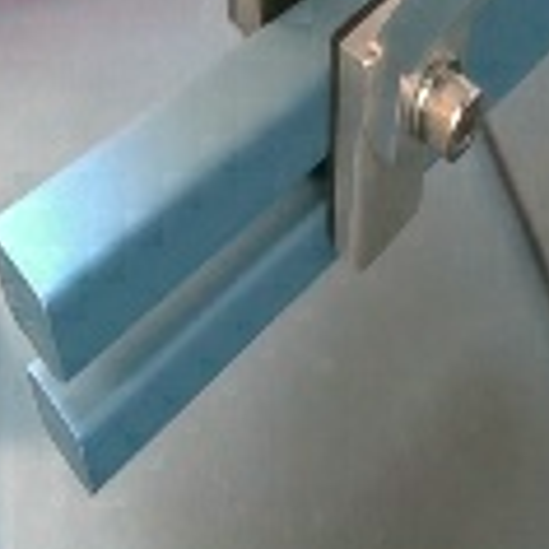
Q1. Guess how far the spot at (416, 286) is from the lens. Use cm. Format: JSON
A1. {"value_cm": 27.2}

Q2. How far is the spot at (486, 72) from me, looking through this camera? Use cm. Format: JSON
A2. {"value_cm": 16.3}

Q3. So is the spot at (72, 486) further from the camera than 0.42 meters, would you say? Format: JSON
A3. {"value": false}

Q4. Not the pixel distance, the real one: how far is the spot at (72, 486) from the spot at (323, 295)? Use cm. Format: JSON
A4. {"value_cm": 10.2}

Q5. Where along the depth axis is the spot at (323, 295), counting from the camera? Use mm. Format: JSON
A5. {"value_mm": 270}

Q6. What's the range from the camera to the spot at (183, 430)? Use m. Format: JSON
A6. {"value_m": 0.242}

